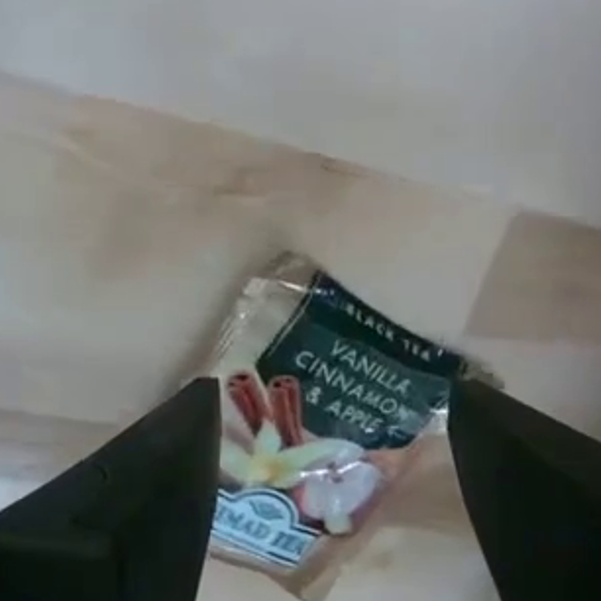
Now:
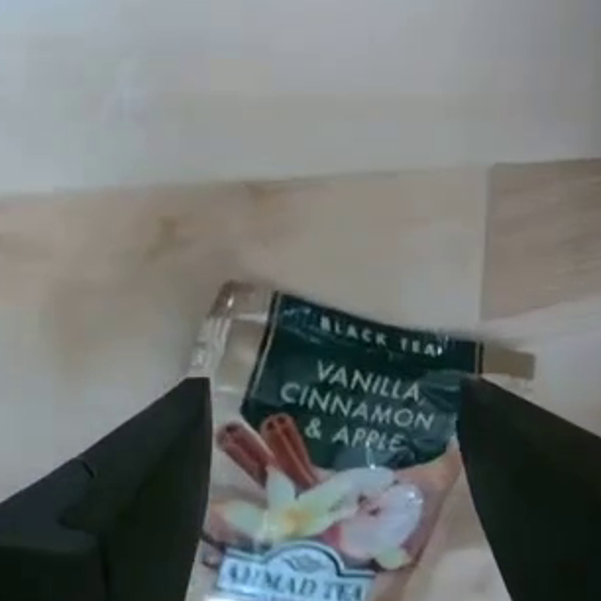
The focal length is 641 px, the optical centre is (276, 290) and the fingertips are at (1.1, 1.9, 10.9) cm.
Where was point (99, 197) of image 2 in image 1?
[187, 126]
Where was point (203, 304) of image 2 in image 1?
[254, 260]
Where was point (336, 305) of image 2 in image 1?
[357, 288]
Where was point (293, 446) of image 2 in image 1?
[291, 406]
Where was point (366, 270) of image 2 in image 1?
[390, 264]
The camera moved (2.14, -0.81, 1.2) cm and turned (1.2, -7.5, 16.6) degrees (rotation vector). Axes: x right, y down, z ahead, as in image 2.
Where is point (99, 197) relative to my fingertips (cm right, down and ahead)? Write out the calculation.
Match in image 1: (187, 126)
Lens distortion: small
With the camera's turn undone = (187, 126) rotated by (-1.2, 7.5, -16.6) degrees = (230, 162)
Parallax in x = 230 - 99 = 131 px
Pixels from centre = 230 - 276 = -46 px
Depth = (focal length · move right - pixels from centre · move ahead) / parallax = (641 · 2.14 - (-46) · 1.2) / 131 = (1371.74 - (-55.2)) / 131 = 1426.94 / 131 = 10.9 cm
Right of the camera = (x - centre x) · depth / focal length = (99 - 276) · 10.9 / 641 = -3.0 cm
Down from the camera = (y - centre y) · depth / focal length = (197 - 290) · 10.9 / 641 = -1.6 cm
From the fingertips = (right, down, depth) - fingertips = (-3.0, -1.6, 10.9) - (1.1, 1.9, 10.9) = (-4.1, -3.5, 0.0) cm
Between the fingers? no
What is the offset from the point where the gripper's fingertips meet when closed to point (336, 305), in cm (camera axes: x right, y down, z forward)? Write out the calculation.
Match in image 1: (357, 288)
Lens distortion: small
With the camera's turn undone = (357, 288) rotated by (-1.2, 7.5, -16.6) degrees = (441, 265)
Parallax in x = 441 - 336 = 105 px
Pixels from centre = 441 - 276 = 165 px
Depth = (focal length · move right - pixels from centre · move ahead) / parallax = (641 · 2.14 - 165 · 1.2) / 105 = (1371.74 - 198) / 105 = 1173.74 / 105 = 11.2 cm
Right of the camera = (x - centre x) · depth / focal length = (336 - 276) · 11.2 / 641 = 1.0 cm
Down from the camera = (y - centre y) · depth / focal length = (305 - 290) · 11.2 / 641 = 0.3 cm
From the fingertips = (right, down, depth) - fingertips = (1.0, 0.3, 11.2) - (1.1, 1.9, 10.9) = (-0.1, -1.6, 0.3) cm
Between the fingers? maybe
